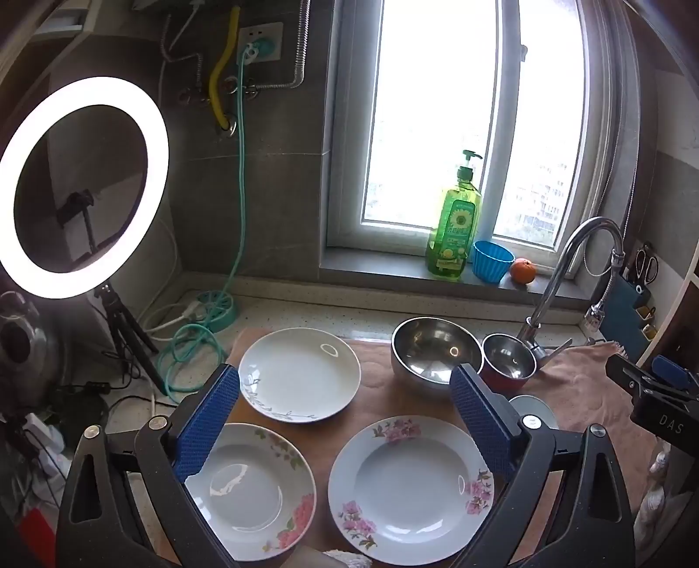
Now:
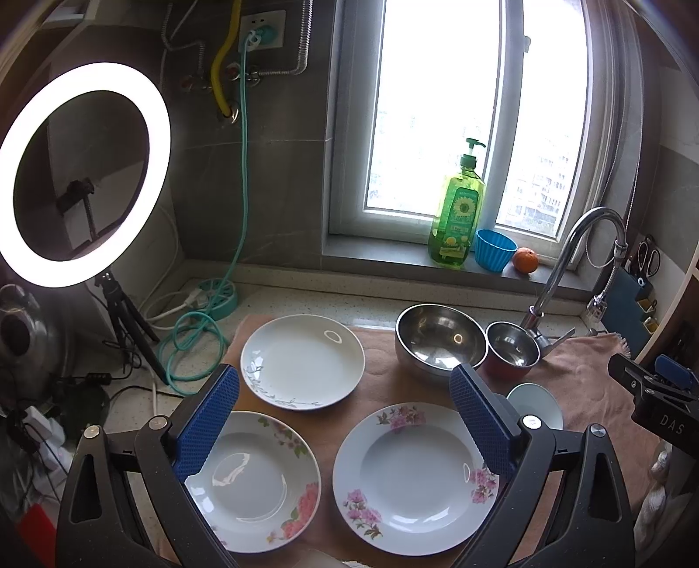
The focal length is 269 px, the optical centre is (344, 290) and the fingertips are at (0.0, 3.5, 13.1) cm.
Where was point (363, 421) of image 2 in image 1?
[358, 434]
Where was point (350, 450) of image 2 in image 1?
[346, 462]
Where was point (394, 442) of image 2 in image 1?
[390, 454]
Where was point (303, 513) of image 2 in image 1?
[299, 523]
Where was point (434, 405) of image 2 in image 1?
[429, 418]
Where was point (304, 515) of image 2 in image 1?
[300, 525]
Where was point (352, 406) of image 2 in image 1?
[348, 419]
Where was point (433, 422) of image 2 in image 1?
[428, 434]
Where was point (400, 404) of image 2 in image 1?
[396, 417]
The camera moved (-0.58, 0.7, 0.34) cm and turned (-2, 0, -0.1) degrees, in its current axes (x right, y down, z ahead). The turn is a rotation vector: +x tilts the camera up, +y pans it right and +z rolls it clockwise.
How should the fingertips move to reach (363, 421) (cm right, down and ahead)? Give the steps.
Match in image 1: (358, 434)
Lens distortion: too large to triangulate
Estimated depth ≈ 30.2 cm
Right of the camera ≈ 2.3 cm
Down from the camera ≈ 16.1 cm
From the fingertips = (right, down, depth) − fingertips = (2.3, 16.1, 30.2) − (0.0, 3.5, 13.1) = (2.3, 12.6, 17.1) cm
Between the fingers? no
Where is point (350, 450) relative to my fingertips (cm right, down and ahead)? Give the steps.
Match in image 1: (346, 462)
Lens distortion: too large to triangulate
Estimated depth ≈ 27.2 cm
Right of the camera ≈ 0.7 cm
Down from the camera ≈ 18.5 cm
From the fingertips = (right, down, depth) − fingertips = (0.7, 18.5, 27.2) − (0.0, 3.5, 13.1) = (0.7, 15.0, 14.1) cm
Between the fingers? no
